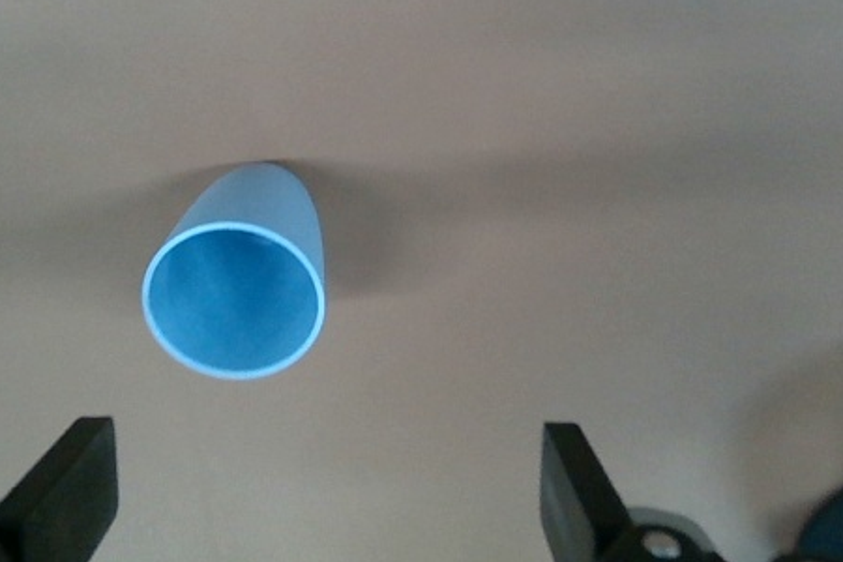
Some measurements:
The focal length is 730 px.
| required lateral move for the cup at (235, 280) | Left |
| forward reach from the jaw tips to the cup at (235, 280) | 21.8 cm |
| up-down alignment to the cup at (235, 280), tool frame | Down: 2.1 cm |
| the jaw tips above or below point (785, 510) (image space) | Above |
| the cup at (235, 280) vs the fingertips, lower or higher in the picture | Higher |
